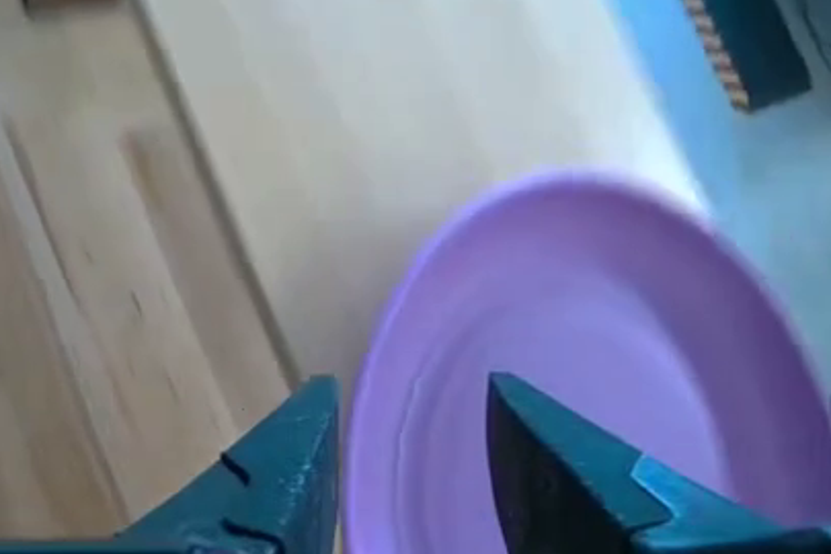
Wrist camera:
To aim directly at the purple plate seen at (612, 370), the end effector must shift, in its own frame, down.
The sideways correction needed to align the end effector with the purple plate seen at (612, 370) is 8cm to the right.
